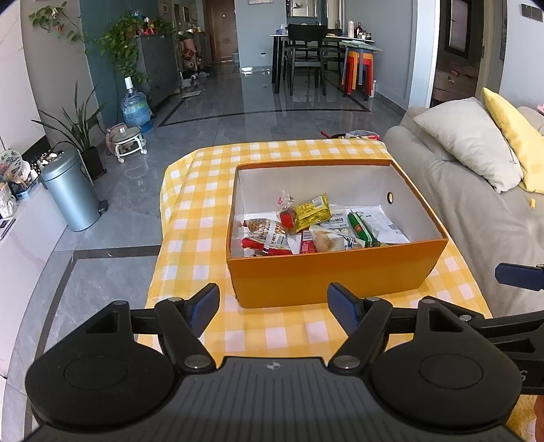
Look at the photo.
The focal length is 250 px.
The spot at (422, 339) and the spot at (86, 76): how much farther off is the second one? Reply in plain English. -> 139.6 cm more distance.
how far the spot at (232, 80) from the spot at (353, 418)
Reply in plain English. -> ~423.4 cm
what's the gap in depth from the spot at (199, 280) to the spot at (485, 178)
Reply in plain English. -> by 18.0 cm
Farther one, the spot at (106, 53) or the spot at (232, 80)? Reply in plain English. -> The spot at (232, 80), I'd say.
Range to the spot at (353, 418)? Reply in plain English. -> It's roughly 3.7 cm from the lens.
